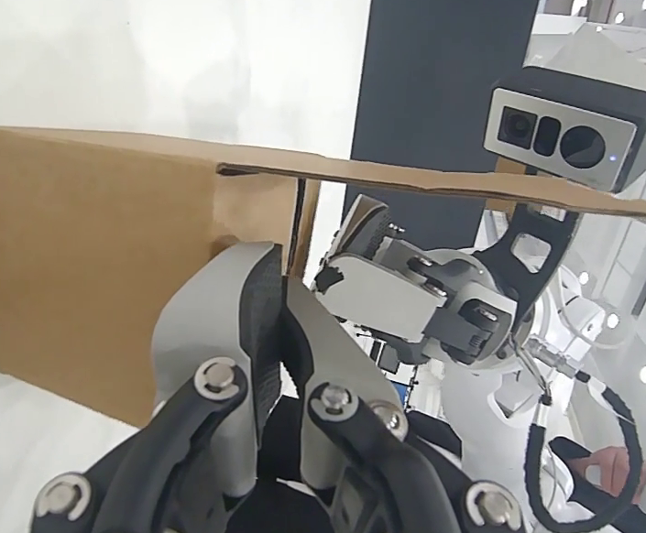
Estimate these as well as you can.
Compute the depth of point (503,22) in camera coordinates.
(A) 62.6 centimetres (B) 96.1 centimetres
B
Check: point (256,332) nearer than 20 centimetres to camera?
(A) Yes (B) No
A
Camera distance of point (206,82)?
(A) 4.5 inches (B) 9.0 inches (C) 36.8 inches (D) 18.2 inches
B
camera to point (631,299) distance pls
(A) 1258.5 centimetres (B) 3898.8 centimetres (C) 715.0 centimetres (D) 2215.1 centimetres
C
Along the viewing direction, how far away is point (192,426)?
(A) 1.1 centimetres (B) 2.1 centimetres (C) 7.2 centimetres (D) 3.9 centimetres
C
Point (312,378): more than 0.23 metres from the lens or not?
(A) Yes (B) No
B
